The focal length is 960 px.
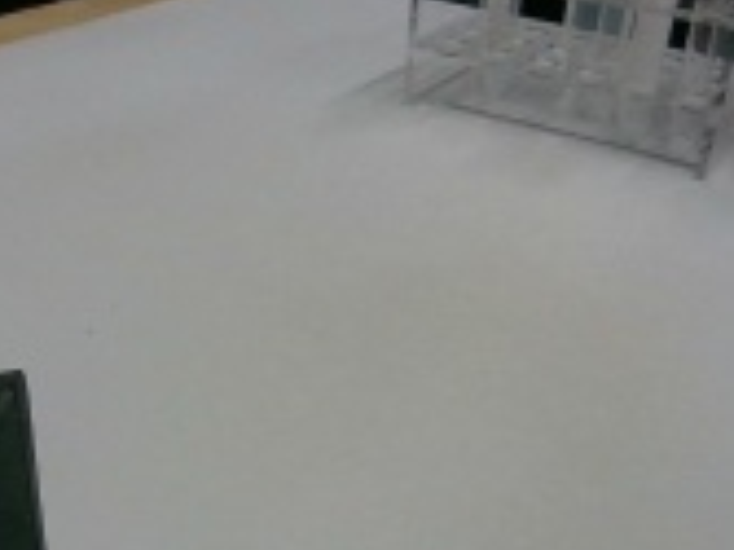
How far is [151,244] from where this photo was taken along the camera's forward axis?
35.1 cm

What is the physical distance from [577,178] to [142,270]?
196 millimetres

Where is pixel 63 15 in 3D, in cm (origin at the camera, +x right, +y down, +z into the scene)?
(-19.9, -16.9, 66.0)

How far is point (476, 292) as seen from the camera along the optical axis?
0.332 meters

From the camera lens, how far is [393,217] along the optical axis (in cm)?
38.0

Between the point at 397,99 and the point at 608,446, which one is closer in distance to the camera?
the point at 608,446

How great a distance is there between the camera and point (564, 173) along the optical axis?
42.6 centimetres

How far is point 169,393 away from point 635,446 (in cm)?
13.2

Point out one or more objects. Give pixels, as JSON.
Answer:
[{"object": "clear rack", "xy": [586, 63]}]

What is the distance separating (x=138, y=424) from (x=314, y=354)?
2.33 inches

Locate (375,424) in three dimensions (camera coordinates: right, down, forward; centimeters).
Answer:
(0.3, 4.2, 26.4)

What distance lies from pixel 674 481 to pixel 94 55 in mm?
404

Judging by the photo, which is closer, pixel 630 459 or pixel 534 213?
pixel 630 459

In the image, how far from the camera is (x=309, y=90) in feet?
1.651

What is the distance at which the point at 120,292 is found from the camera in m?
0.321

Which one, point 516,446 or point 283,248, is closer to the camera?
point 516,446

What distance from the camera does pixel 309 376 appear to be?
0.284 meters

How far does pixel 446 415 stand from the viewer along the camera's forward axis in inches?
10.62
